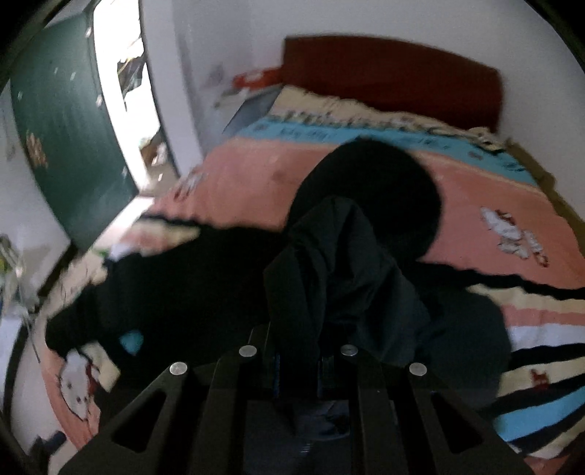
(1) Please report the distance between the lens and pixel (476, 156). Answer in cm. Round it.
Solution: Roughly 75 centimeters.
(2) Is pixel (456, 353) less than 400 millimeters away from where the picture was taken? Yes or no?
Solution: yes
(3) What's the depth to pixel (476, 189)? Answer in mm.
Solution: That's 575 millimeters.
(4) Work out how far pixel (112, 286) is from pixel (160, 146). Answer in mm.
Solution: Somewhere around 2609 millimeters.
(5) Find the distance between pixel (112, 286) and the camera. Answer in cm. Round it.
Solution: Roughly 28 centimeters.
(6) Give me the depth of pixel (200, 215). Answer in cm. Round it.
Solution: Looks like 50 centimeters.
